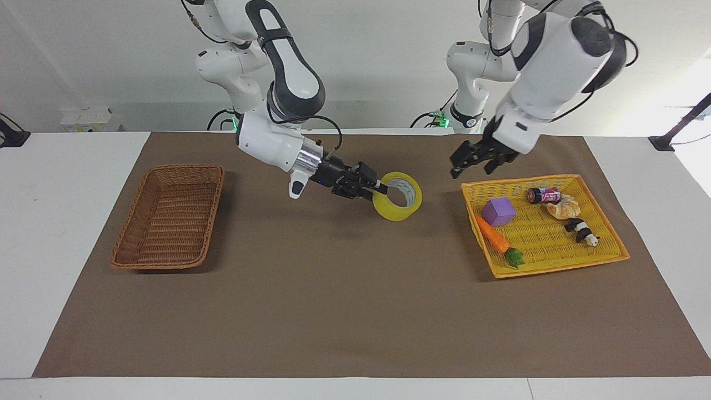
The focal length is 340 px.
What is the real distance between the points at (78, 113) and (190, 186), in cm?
132.1
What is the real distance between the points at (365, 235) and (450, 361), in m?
0.389
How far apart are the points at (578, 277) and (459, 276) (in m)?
0.331
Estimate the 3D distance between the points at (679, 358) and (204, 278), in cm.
120.3
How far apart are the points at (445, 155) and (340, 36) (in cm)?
81.6
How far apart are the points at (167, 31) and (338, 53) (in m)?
0.773
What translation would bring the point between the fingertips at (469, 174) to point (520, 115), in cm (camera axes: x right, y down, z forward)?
2.3, -8.2, -18.9
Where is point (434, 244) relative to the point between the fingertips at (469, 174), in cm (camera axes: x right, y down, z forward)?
-2.4, 18.5, 23.4
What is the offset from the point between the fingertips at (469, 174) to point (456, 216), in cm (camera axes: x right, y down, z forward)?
5.7, 10.9, 28.8
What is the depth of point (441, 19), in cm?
153.8
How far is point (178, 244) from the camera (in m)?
0.957
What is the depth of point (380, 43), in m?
1.623
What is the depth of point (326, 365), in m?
0.793
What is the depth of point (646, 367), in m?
0.811
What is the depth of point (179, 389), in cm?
76.3
